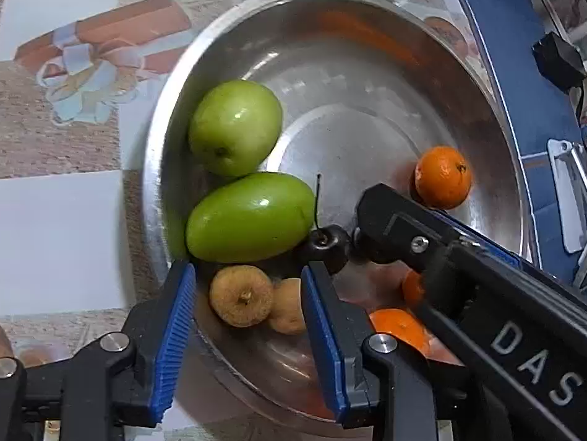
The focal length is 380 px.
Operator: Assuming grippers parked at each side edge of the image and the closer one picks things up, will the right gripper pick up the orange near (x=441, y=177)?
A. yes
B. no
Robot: A. yes
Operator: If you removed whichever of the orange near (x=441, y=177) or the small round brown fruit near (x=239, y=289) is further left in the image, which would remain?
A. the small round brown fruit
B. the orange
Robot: B. the orange
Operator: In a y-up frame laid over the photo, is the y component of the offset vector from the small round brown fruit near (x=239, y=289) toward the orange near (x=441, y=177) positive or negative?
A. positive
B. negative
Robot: A. positive
